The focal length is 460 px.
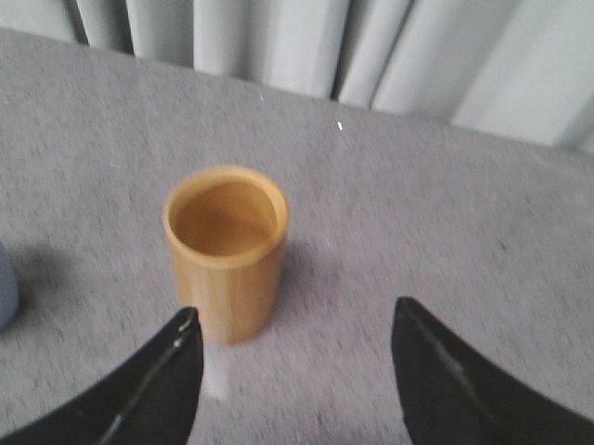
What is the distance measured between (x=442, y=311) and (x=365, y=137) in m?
0.236

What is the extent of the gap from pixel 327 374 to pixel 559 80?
432mm

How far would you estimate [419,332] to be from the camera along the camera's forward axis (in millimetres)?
94

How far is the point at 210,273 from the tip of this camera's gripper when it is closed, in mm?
154

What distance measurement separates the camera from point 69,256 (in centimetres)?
40.3

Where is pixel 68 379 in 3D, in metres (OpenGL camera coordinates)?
(-0.165, -0.123, -0.337)

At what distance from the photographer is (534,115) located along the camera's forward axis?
57.4 centimetres

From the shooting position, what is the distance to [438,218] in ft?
1.596

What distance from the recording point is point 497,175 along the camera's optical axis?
21.33 inches

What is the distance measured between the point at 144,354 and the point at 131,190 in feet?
1.307

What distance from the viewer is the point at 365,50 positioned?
1.778 ft

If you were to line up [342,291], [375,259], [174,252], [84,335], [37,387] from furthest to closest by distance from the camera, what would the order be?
1. [375,259]
2. [342,291]
3. [84,335]
4. [37,387]
5. [174,252]

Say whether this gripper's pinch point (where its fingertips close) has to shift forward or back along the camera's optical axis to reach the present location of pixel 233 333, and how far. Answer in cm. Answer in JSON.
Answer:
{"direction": "forward", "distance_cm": 22.3}

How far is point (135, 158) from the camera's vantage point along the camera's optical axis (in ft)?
1.599

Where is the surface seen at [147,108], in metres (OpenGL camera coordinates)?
(-0.173, 0.121, -0.542)

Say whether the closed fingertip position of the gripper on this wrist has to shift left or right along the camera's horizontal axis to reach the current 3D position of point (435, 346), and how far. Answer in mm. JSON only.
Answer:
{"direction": "right", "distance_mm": 24}

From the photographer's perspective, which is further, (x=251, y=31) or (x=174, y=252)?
(x=251, y=31)

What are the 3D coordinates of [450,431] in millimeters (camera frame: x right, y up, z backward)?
(27, -37, -78)

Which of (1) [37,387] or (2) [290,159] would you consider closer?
(1) [37,387]

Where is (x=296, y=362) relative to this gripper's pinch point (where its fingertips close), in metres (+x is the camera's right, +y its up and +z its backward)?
(-0.001, -0.088, -0.248)

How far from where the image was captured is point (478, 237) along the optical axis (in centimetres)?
47.6

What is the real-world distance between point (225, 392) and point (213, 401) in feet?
0.035

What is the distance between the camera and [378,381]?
36.4cm

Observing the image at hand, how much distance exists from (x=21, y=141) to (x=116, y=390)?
1.618 feet

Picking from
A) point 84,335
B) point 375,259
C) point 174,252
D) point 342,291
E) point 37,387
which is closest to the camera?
point 174,252

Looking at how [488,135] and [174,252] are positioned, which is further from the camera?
[488,135]

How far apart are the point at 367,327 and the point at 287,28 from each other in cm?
36.5
